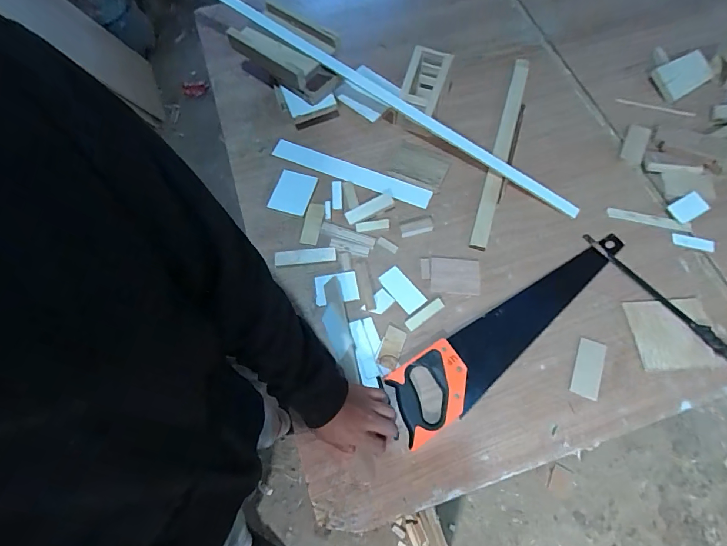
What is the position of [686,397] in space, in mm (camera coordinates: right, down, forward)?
(520, 201, 645)

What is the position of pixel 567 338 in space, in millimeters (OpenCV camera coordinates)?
(348, 111, 683)

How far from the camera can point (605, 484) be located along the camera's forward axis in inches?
49.39

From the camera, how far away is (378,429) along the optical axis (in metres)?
0.554

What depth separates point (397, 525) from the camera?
1.222 meters

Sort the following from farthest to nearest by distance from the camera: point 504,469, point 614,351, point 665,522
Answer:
1. point 665,522
2. point 614,351
3. point 504,469

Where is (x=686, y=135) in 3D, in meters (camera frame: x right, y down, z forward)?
(0.659, -0.280, 0.816)

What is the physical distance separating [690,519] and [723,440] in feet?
0.970

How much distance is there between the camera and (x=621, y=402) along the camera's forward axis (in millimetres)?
646

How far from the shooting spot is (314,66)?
32.96 inches

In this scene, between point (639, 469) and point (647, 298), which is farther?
point (639, 469)

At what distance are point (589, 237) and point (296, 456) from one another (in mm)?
1067

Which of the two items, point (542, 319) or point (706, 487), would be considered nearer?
point (542, 319)

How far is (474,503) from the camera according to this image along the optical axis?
1.254 m

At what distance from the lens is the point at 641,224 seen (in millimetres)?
762

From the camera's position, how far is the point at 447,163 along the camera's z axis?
2.713ft

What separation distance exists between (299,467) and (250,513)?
0.190 m

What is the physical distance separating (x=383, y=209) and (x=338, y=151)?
187mm

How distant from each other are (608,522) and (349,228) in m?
1.236

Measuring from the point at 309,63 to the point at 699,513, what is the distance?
1.681 m

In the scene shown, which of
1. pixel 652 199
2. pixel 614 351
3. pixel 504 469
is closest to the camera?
pixel 504 469

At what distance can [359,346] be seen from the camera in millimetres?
673
